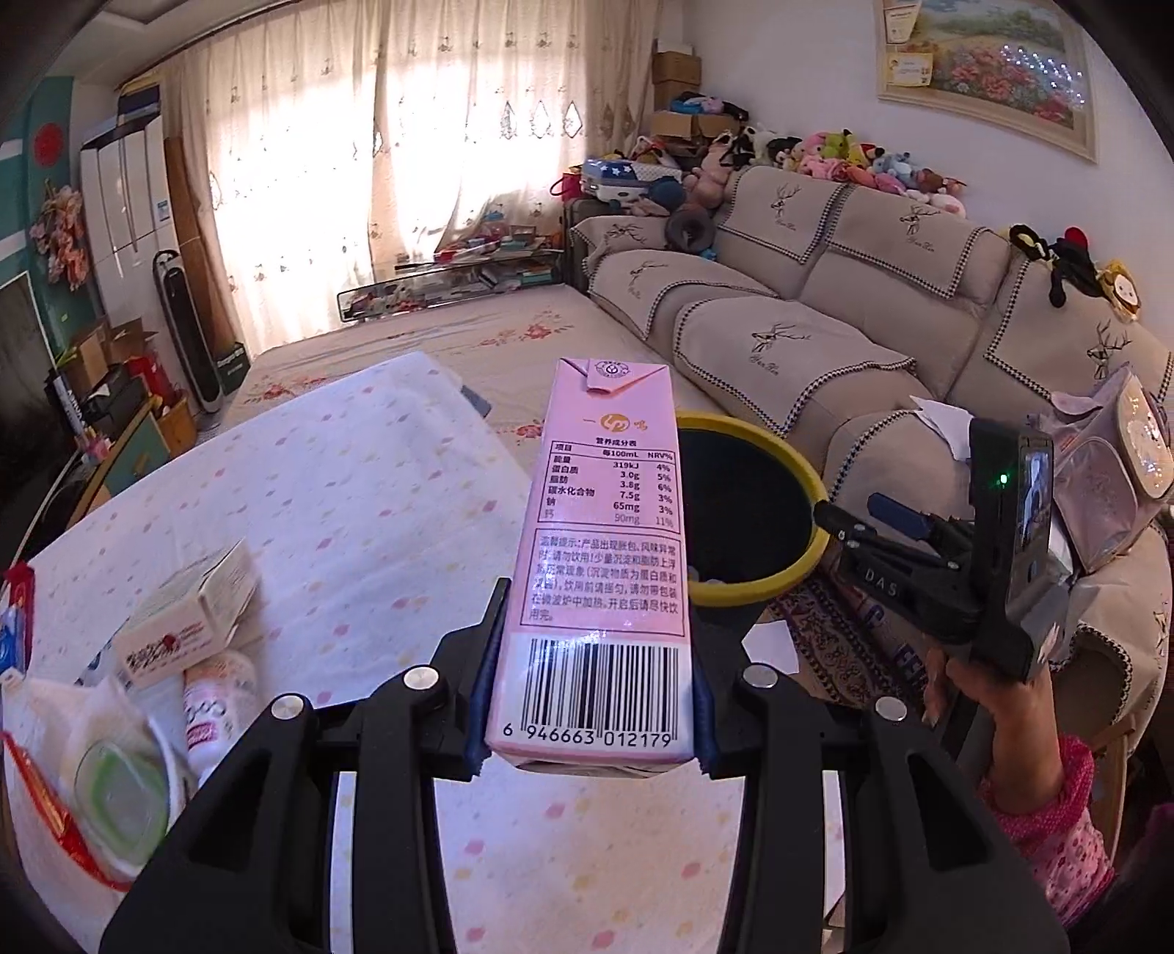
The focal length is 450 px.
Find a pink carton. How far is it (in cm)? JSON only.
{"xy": [593, 687], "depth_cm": 8.1}
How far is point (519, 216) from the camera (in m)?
2.400
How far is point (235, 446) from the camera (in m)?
0.333
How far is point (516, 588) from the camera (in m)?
0.096
